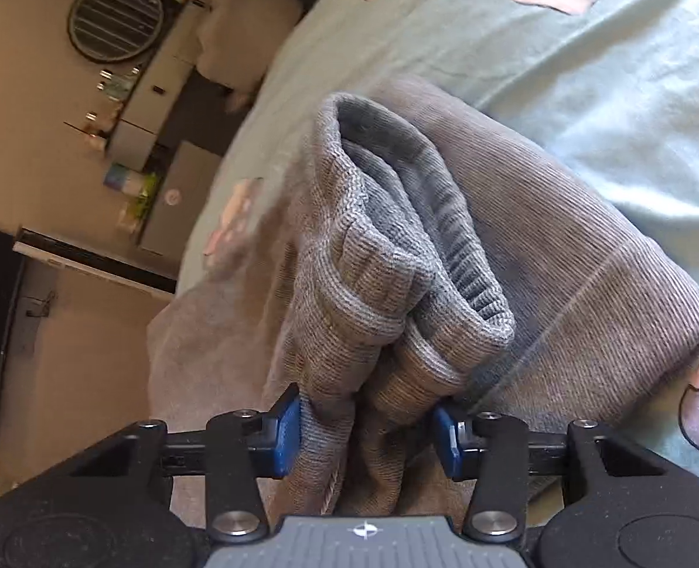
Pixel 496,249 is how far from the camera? 15.8 centimeters
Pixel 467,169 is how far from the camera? 18.1 centimeters
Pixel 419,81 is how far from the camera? 25.2 centimeters
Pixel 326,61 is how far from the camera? 46.2 centimeters
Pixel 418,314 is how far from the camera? 11.1 centimeters
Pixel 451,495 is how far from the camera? 12.8 centimeters
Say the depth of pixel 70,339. 160.4 centimeters
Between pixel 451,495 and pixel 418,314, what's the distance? 6.4 centimeters
